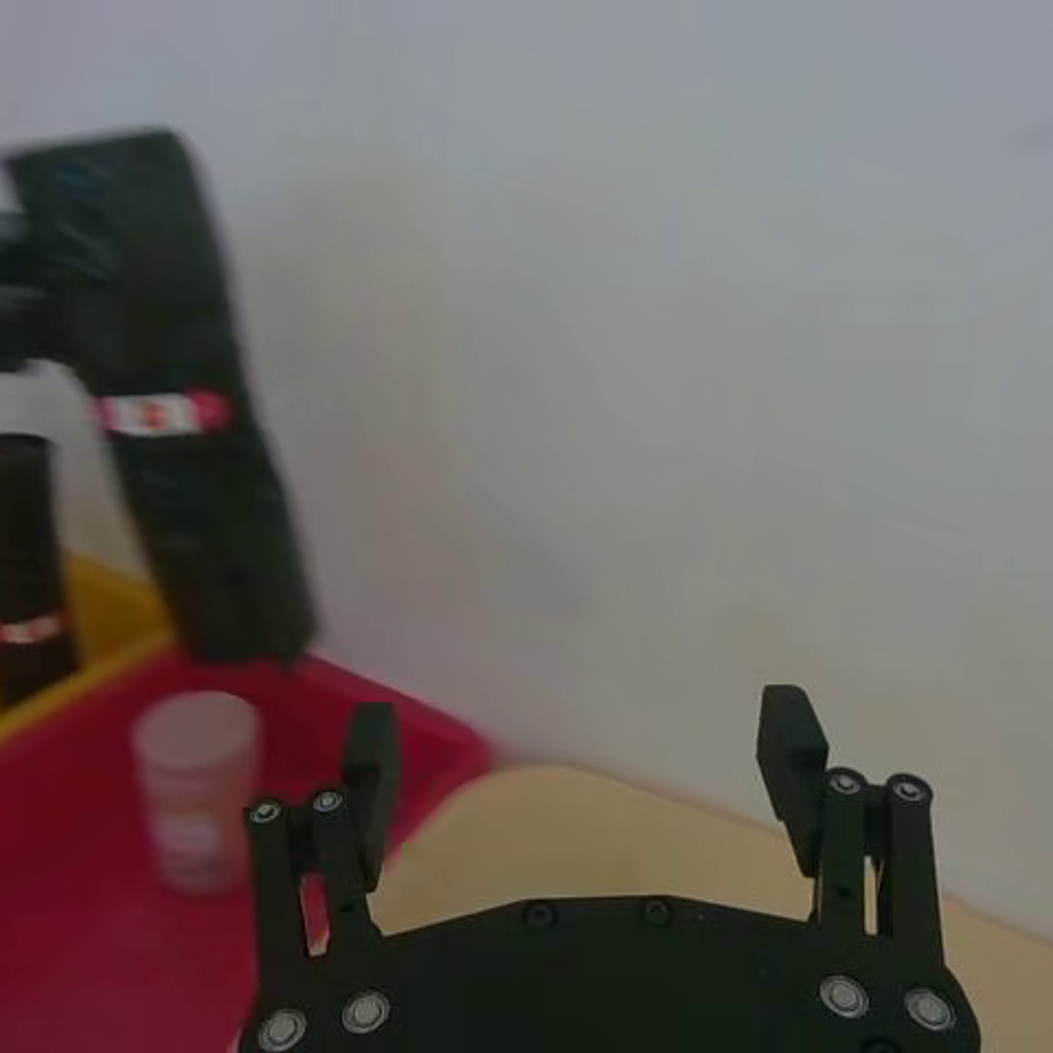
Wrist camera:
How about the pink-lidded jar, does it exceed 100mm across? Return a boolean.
False
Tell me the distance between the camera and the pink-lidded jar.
365mm.
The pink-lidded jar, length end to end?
87mm.
